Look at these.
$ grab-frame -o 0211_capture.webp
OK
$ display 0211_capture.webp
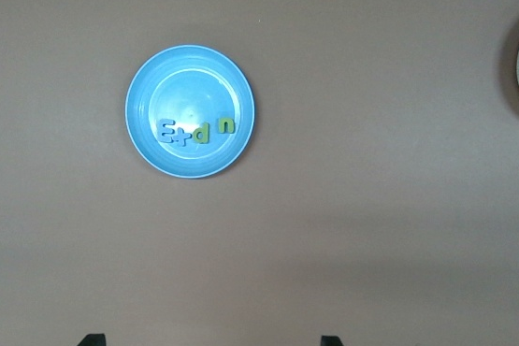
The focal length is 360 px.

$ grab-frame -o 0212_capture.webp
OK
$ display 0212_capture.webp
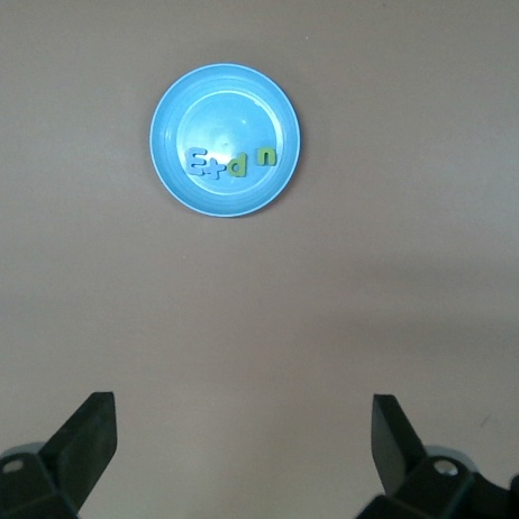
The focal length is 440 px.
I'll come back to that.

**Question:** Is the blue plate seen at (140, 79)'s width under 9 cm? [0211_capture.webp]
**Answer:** No.

